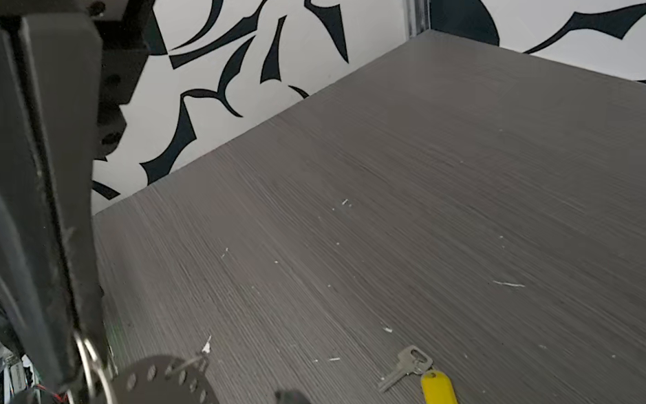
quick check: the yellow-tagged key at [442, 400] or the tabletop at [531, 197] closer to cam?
the yellow-tagged key

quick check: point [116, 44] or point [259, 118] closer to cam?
point [116, 44]

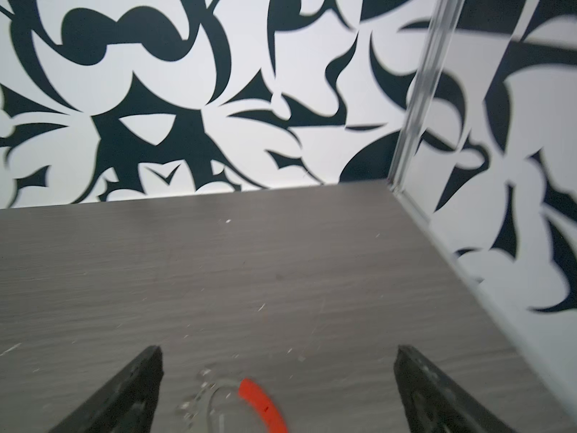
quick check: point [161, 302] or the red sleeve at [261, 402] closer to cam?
the red sleeve at [261, 402]

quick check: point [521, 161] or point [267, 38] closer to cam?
point [521, 161]

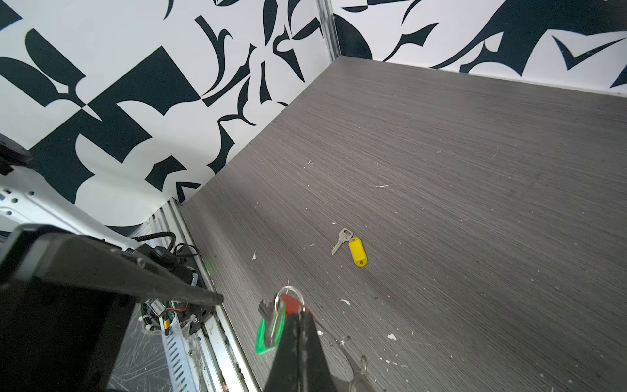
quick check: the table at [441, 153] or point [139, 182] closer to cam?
the table at [441, 153]

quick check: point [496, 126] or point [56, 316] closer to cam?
point [56, 316]

